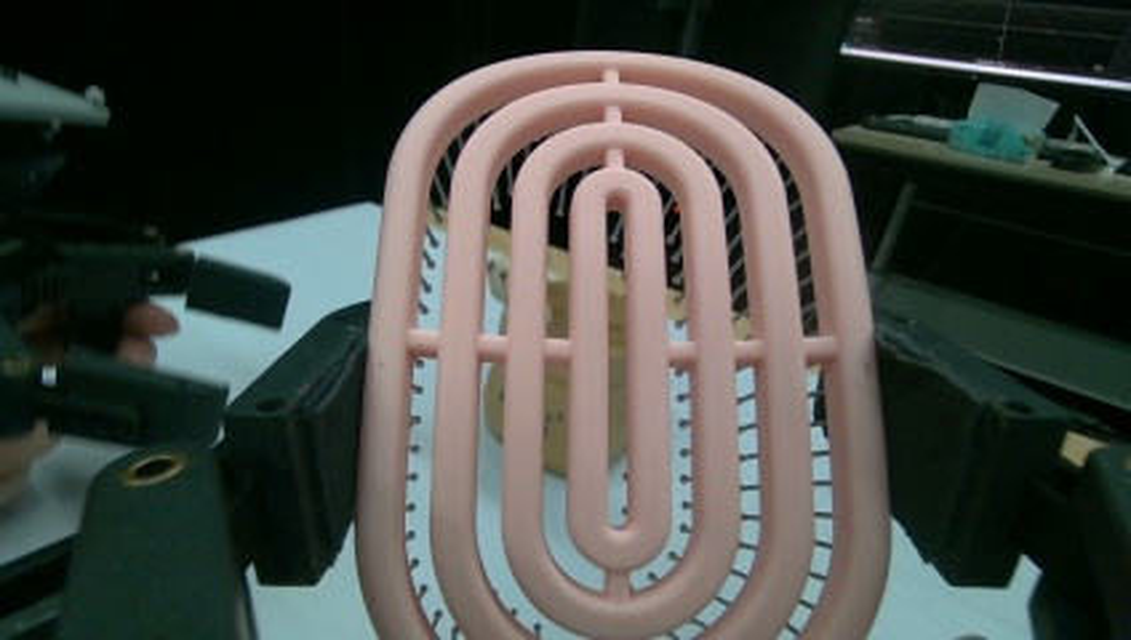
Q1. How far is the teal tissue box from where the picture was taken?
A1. Estimated at 106.6 cm.

